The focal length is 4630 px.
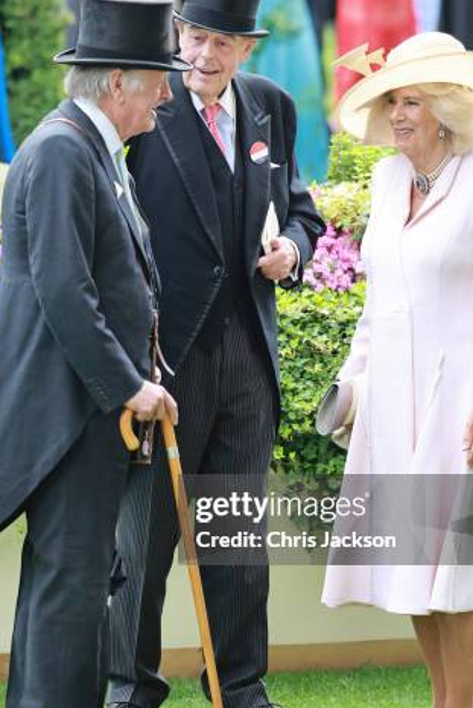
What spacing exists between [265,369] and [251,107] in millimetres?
795

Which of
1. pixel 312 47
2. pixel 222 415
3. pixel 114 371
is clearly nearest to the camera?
pixel 114 371

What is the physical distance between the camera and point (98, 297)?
11369 millimetres

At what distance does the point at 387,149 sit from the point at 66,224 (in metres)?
7.94

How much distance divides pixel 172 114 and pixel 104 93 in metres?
1.50

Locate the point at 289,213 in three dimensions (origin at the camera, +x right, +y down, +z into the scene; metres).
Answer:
(0.16, -0.42, 13.92)

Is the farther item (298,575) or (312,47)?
(312,47)

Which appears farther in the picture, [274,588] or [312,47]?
[312,47]

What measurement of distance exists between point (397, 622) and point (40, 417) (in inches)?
162

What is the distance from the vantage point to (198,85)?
13.2m

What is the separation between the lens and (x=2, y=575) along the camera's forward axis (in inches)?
579

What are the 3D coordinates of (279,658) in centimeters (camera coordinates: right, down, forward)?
(14, 100, 1511)

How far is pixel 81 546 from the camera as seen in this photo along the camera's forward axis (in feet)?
37.6

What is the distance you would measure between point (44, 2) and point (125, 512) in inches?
491

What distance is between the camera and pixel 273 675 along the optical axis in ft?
49.4

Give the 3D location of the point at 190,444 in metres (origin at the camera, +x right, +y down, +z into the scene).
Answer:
(-0.13, 0.26, 13.17)

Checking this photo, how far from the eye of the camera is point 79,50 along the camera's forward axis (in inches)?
464

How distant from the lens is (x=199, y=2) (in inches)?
522

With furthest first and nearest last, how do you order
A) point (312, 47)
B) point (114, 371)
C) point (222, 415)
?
point (312, 47)
point (222, 415)
point (114, 371)

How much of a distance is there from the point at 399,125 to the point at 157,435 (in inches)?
49.6

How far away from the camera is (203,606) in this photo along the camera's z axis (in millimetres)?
11608

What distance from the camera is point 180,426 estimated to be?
1309 cm

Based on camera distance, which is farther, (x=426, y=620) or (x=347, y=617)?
(x=347, y=617)
